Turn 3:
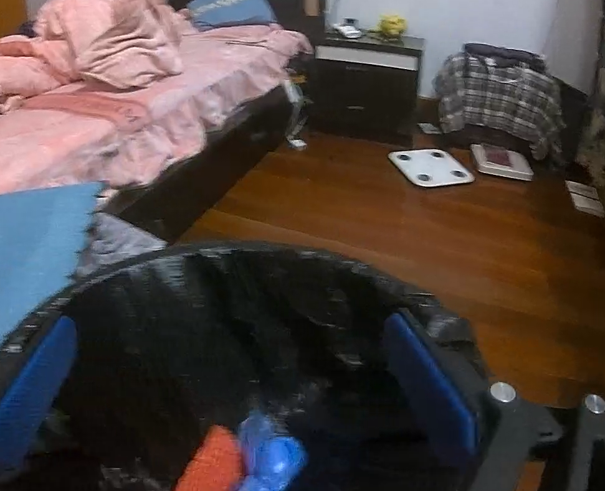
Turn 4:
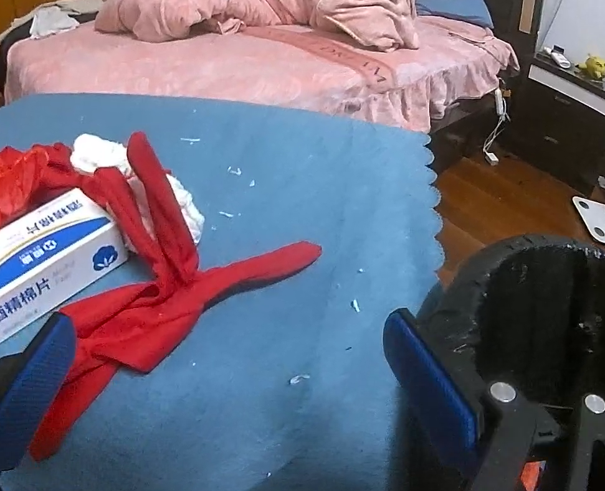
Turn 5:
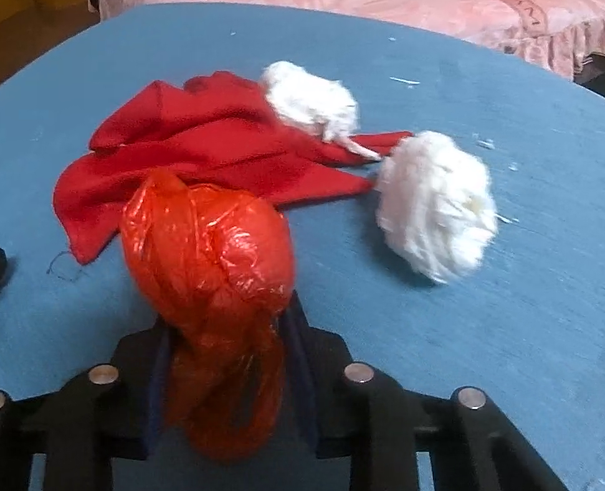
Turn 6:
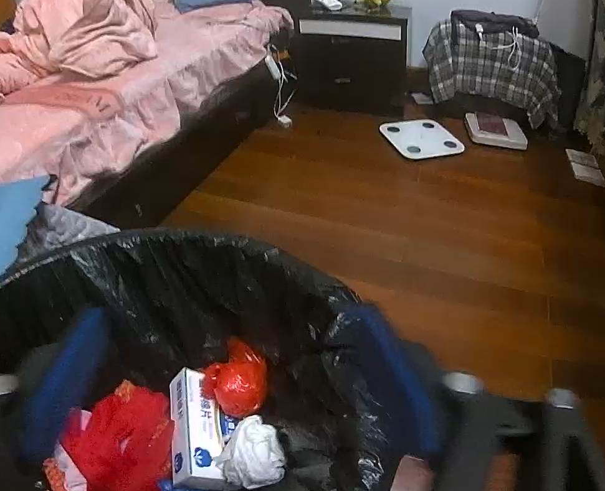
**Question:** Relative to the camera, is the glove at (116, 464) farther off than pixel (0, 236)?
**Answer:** No

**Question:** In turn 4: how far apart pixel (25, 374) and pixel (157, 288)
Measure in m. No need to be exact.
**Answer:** 0.11

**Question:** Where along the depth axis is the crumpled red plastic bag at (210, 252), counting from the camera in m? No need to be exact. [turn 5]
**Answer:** 0.10

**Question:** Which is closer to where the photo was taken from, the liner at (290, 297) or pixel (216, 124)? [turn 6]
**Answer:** liner at (290, 297)

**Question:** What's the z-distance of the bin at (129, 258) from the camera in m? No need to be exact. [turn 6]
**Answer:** 0.32

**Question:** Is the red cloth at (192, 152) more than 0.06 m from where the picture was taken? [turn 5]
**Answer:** Yes

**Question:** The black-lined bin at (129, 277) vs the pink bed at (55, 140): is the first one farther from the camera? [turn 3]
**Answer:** No

